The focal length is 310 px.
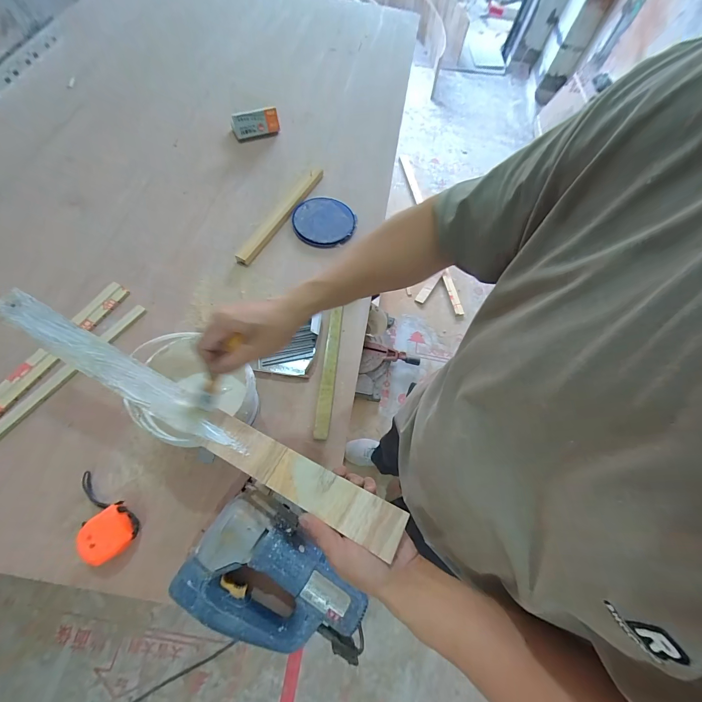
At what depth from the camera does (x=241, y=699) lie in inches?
38.05

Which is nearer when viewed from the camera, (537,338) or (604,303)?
(604,303)

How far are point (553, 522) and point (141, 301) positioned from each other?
744mm

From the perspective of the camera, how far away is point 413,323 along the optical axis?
5.087 feet

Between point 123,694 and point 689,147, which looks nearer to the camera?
point 689,147

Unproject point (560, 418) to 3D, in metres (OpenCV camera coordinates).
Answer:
(0.143, 0.046, 0.213)

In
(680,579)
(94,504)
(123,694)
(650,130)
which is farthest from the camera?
(123,694)

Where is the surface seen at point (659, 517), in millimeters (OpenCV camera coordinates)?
(157, 85, 159)

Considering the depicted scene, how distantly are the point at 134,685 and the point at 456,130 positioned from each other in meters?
3.25

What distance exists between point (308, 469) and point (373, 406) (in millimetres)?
1022

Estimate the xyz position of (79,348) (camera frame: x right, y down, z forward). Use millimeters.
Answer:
(-378, -4, 433)

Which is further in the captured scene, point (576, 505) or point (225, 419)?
point (225, 419)

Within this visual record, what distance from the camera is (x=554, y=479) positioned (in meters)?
0.22

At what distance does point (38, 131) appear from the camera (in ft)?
2.82

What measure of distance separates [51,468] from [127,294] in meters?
0.34

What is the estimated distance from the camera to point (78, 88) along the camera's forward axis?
0.86 meters

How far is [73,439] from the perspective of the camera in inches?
21.23

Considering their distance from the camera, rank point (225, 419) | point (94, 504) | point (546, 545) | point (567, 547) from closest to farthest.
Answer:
point (567, 547) < point (546, 545) < point (225, 419) < point (94, 504)

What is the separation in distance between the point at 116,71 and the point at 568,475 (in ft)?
4.30

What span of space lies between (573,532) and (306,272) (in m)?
0.65

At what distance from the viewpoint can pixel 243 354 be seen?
36.0cm

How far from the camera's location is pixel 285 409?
1.937 feet

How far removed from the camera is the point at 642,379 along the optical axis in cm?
16.4
